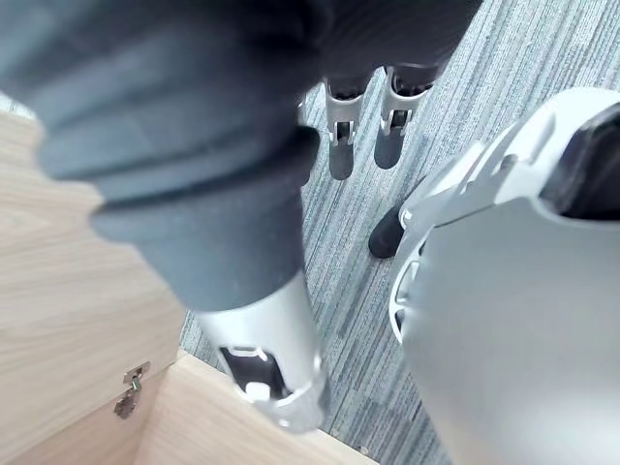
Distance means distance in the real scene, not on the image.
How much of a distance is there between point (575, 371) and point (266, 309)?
0.086 m

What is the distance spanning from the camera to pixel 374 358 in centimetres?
59.3

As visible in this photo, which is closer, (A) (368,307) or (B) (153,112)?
(B) (153,112)

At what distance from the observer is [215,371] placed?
67.6 cm

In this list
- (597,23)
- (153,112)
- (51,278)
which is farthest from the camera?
(597,23)

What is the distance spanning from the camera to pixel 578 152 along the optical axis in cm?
11.2

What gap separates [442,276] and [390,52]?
0.124 metres

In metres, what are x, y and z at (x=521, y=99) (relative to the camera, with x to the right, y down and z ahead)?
(0.387, -0.254, 0.512)

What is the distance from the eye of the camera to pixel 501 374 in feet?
0.324

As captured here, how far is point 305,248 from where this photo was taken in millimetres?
620

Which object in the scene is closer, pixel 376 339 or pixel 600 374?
pixel 600 374

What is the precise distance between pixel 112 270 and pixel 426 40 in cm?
51.4

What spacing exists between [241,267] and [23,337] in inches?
17.72

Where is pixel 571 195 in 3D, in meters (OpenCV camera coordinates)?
(0.100, -0.018, 0.108)

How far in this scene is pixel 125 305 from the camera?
0.494m

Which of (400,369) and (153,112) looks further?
(400,369)

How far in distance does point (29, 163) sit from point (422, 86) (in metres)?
0.402

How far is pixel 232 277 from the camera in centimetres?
6.1

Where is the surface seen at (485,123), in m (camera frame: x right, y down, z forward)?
(0.332, -0.217, 0.528)

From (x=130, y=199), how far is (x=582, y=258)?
12.1 cm

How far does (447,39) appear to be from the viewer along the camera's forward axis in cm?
6.2

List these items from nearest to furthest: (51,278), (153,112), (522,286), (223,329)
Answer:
(153,112), (223,329), (522,286), (51,278)

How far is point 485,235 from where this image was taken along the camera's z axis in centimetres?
13.5
